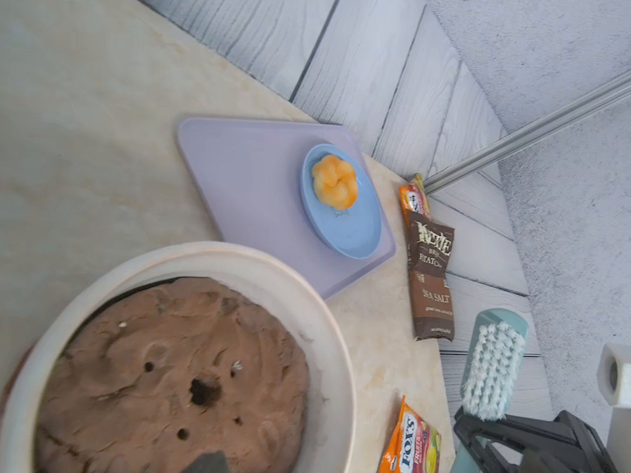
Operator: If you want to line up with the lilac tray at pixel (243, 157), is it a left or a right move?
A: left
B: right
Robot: A
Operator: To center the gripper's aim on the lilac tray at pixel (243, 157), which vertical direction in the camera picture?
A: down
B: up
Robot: B
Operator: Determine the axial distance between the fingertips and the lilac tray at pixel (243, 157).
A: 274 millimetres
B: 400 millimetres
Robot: B
